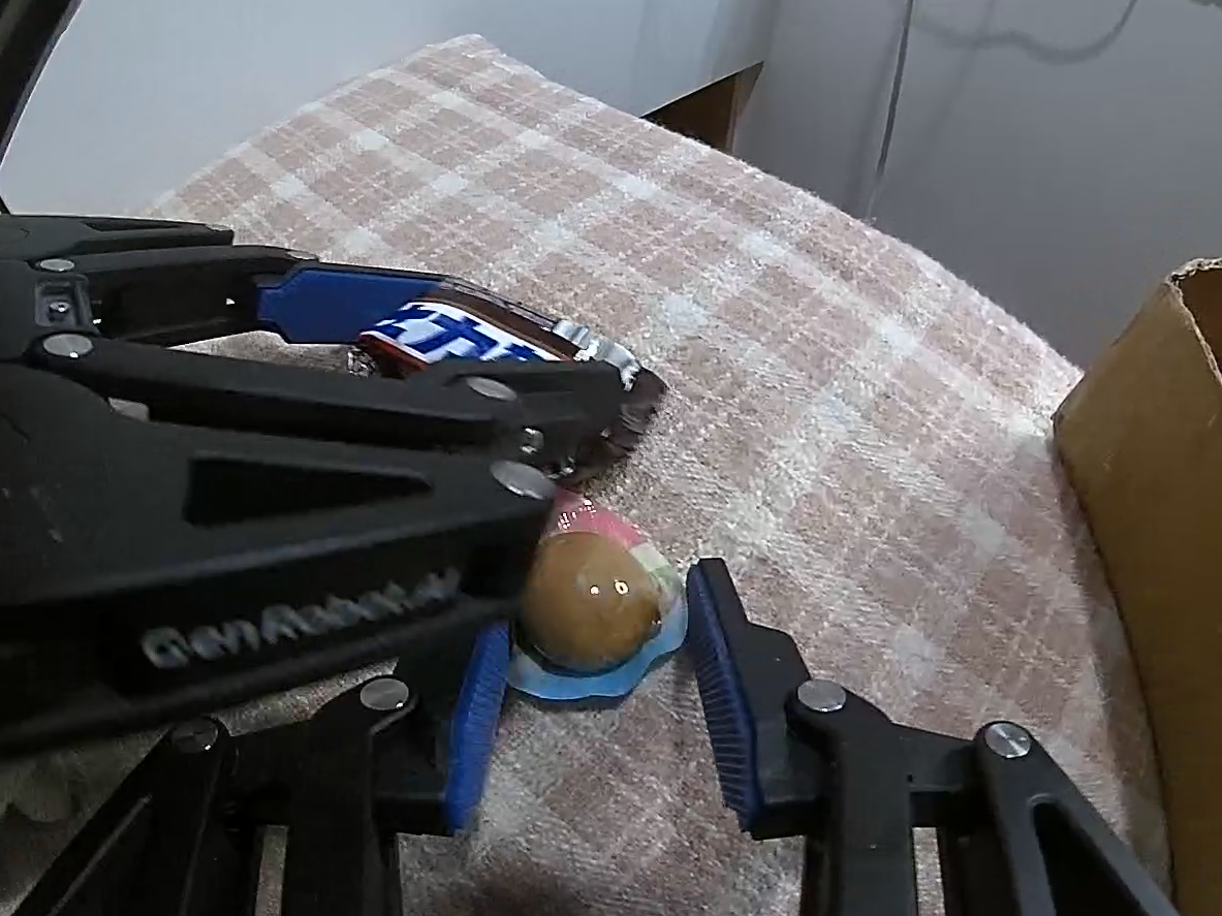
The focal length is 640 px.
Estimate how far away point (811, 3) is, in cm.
48.4
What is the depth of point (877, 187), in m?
0.562
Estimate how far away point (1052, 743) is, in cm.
9.9
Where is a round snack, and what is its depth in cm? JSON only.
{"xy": [587, 602], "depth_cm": 10.9}
